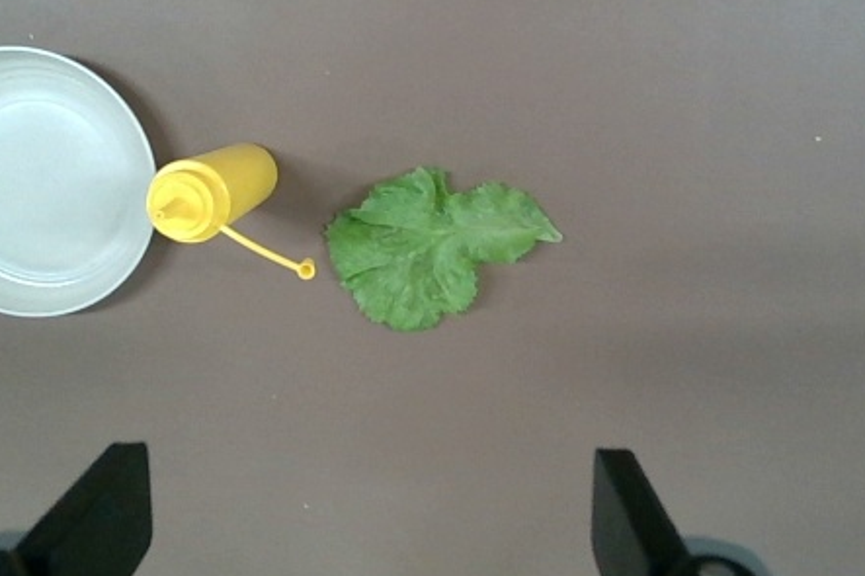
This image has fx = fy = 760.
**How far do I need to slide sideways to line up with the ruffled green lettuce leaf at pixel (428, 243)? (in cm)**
Probably 1.4 cm to the right.

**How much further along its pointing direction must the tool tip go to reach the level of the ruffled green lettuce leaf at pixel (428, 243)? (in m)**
Roughly 0.391 m ahead of the tips.

